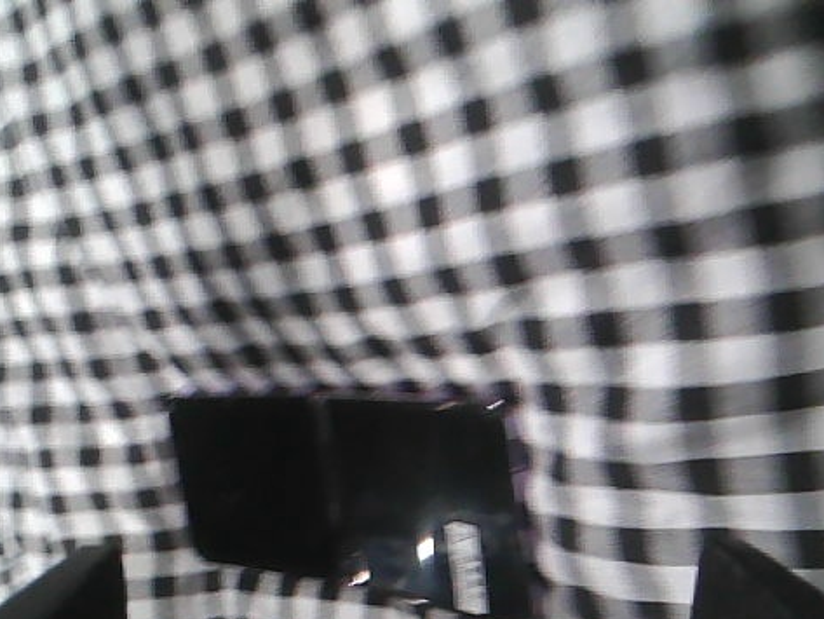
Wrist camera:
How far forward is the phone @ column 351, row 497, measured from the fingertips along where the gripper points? approx. 17.2 centimeters
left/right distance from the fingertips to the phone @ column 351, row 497 2.1 centimeters to the left
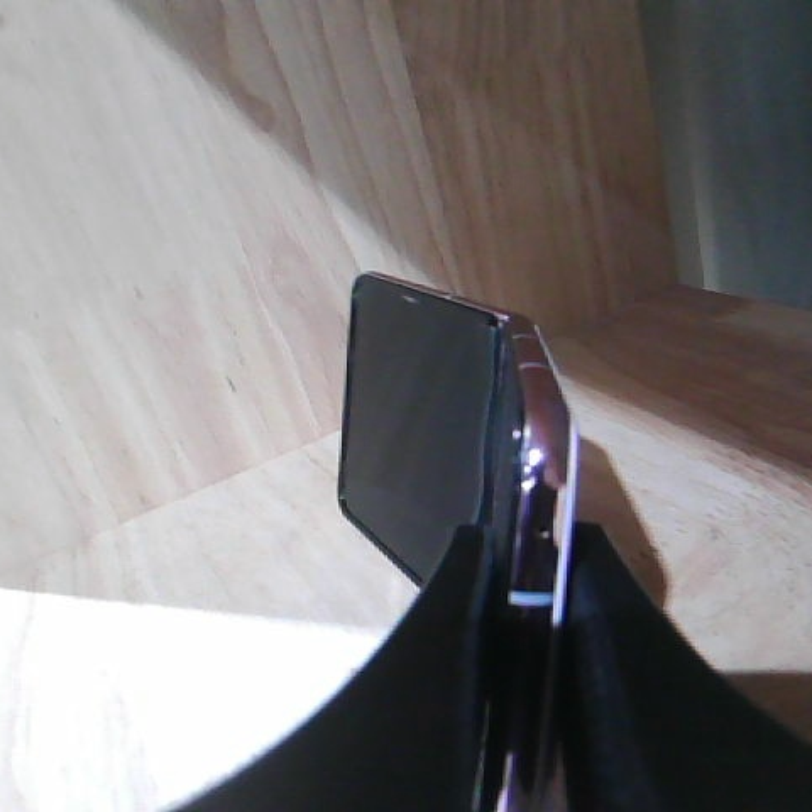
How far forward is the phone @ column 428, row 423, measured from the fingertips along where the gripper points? approx. 8.6 centimeters
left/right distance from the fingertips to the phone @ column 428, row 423 2.4 centimeters to the left
